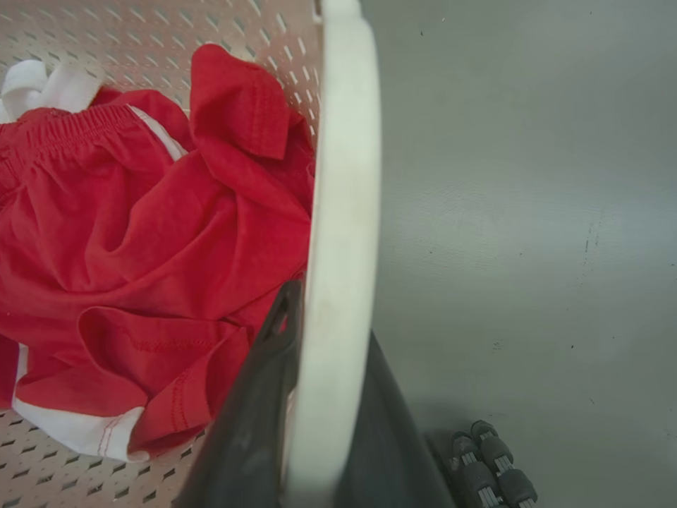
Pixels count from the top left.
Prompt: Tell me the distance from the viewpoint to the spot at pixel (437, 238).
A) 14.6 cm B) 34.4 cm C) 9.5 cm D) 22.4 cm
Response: B

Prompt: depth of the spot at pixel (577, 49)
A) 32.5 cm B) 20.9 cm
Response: A

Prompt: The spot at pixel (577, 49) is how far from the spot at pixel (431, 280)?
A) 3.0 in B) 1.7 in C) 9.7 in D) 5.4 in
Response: C

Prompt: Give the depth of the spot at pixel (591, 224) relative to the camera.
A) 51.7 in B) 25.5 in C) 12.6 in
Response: C

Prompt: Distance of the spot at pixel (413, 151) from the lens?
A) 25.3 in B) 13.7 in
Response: B

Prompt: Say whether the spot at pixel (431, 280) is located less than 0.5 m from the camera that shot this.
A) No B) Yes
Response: B

